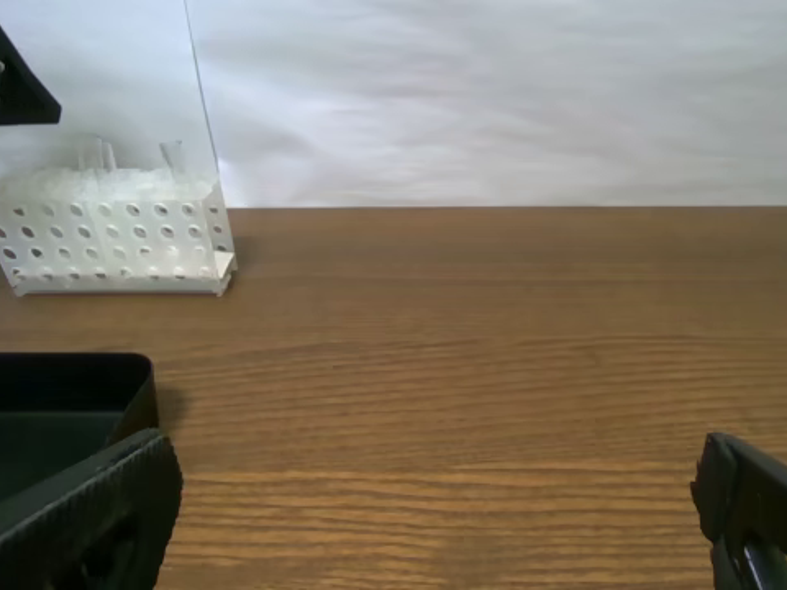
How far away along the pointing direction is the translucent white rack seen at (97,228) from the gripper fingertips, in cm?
29.7

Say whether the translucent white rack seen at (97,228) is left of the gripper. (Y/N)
Y.

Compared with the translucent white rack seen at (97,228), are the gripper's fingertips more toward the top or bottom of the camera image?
Bottom.

